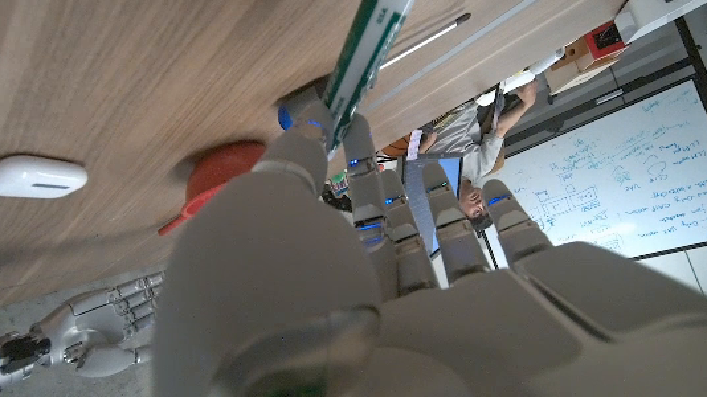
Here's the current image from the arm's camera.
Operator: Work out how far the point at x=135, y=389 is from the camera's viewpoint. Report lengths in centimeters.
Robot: 84.7 centimeters.
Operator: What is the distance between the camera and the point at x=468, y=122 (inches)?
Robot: 66.1 inches.
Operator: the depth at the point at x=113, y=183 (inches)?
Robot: 13.6 inches.
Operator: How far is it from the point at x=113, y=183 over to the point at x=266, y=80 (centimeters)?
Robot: 23.1 centimeters.
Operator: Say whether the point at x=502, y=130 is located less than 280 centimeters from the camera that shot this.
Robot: Yes.
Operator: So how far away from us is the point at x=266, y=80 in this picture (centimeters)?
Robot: 27.9 centimeters.
